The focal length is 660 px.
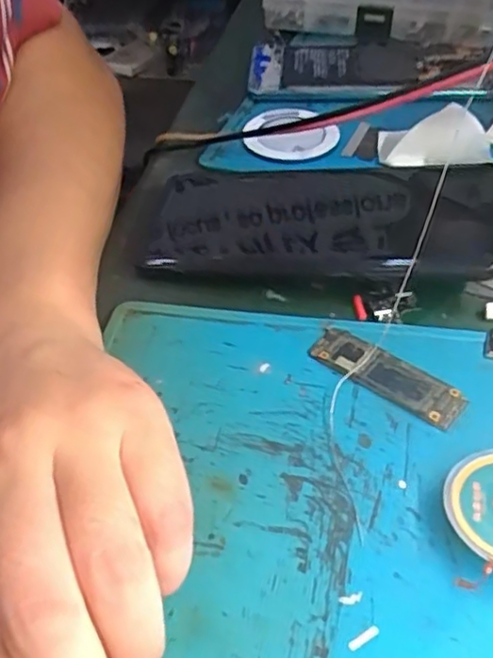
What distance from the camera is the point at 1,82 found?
0.32m

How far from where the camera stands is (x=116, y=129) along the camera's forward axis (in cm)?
34.5

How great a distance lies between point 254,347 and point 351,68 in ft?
0.84

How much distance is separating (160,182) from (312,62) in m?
0.17

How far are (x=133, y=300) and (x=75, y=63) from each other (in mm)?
137

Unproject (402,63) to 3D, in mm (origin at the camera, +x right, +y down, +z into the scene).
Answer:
(105, -178, 458)

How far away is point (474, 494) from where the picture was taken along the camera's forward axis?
21.3cm

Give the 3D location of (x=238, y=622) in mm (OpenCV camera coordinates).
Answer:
(-2, 90, 196)

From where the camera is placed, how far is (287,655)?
0.619 feet

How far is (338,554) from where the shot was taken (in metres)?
0.21

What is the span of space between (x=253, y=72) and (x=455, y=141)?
0.555 ft

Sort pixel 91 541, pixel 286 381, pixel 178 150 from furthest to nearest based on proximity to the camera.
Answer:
1. pixel 178 150
2. pixel 286 381
3. pixel 91 541

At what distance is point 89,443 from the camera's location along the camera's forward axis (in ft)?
0.58

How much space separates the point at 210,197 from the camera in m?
0.36

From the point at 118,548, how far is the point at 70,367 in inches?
2.71

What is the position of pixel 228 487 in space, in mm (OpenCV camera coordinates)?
(-6, 57, 231)

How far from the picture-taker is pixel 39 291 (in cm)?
24.4

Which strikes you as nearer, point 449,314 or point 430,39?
point 449,314

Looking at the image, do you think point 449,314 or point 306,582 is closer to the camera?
point 306,582

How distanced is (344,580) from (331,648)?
2.2cm

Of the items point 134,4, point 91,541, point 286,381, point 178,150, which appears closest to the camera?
point 91,541

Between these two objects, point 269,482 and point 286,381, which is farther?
point 286,381

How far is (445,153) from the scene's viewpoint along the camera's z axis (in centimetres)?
35.9
